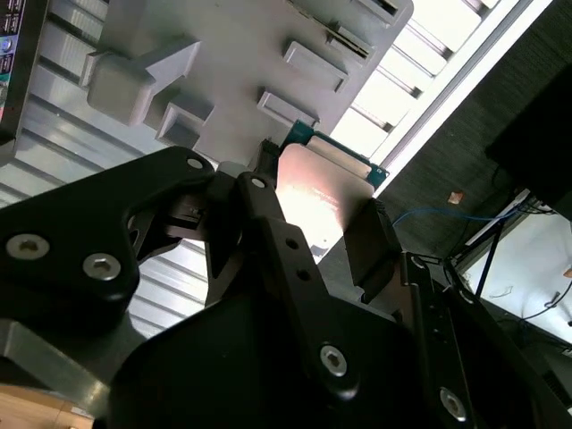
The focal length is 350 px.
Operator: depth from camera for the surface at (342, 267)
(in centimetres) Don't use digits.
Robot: one hundred fifty-two centimetres
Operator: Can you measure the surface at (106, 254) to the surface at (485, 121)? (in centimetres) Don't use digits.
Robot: one hundred thirty-four centimetres
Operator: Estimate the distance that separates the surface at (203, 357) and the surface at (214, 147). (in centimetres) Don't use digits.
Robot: thirty-one centimetres
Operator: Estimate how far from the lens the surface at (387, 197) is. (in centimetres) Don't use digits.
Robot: one hundred thirty-three centimetres
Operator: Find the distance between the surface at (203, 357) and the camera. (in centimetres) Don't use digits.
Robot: six centimetres
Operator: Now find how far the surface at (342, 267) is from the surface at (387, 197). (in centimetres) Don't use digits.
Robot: thirty-seven centimetres
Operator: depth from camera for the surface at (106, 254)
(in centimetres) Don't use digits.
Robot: seven centimetres
